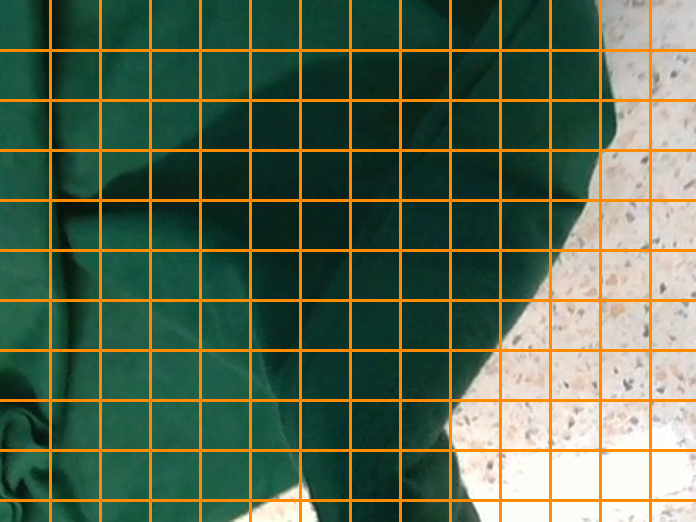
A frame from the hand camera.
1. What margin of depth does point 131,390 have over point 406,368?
144 millimeters
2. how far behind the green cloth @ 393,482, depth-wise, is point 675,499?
120 millimeters
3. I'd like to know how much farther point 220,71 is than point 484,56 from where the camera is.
37 millimeters
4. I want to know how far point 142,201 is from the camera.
225 millimeters
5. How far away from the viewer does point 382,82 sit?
200 millimeters
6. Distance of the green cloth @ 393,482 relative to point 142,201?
161 millimeters
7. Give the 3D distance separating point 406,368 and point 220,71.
136 millimeters
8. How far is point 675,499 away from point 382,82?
150 millimeters
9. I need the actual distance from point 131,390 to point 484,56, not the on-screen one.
161 millimeters
